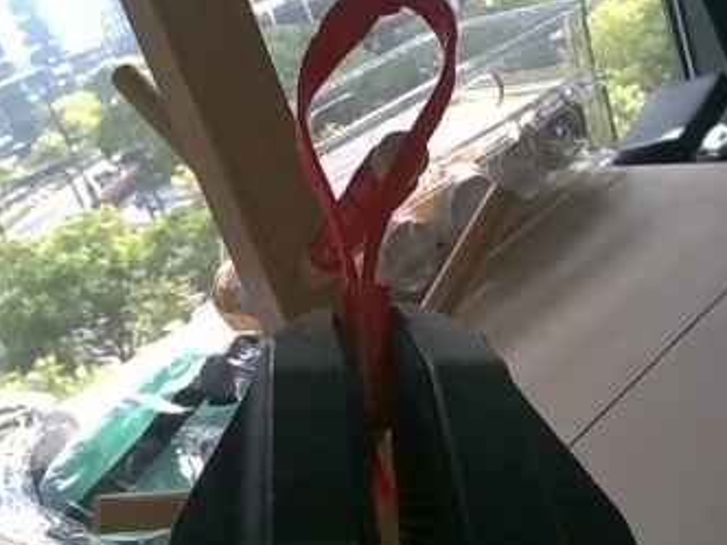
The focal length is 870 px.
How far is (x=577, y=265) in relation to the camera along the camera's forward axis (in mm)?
581

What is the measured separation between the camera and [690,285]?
0.506 m

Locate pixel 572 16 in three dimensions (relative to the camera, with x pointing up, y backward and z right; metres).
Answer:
(0.195, -0.676, 0.157)

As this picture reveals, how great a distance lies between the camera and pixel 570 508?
6.9 cm

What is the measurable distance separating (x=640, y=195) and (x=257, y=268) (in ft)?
1.694

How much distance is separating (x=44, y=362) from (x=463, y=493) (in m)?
1.124

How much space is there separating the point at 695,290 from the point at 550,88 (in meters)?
0.200

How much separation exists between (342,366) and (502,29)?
0.635 m

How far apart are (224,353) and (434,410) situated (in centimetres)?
40.6

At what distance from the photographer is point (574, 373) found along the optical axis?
0.462m

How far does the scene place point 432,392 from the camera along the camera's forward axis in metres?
0.077

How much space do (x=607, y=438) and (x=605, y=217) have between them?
26.7cm

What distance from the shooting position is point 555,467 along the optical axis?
0.072m

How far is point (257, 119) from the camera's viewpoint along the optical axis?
0.596ft

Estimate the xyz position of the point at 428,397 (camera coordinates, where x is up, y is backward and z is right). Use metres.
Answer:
(-0.011, -0.078, 0.006)

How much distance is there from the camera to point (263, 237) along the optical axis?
0.602ft

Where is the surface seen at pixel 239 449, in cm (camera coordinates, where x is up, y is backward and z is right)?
(-1.5, -7.4, -1.1)

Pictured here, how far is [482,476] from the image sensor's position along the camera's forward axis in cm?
6.9
